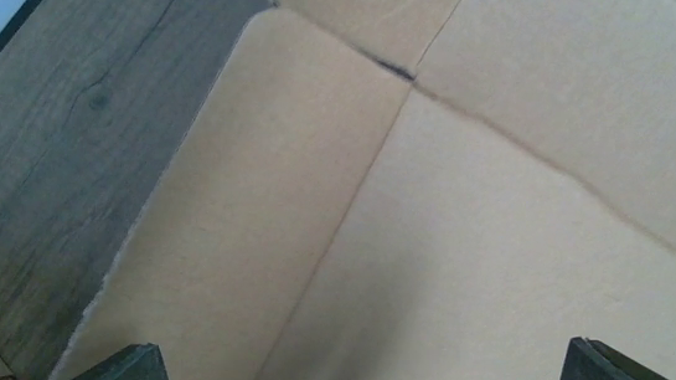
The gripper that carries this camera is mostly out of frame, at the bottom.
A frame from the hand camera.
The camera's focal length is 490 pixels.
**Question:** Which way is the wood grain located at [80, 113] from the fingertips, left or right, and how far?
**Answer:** left 18.6 centimetres

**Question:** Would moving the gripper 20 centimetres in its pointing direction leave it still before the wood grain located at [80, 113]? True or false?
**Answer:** true

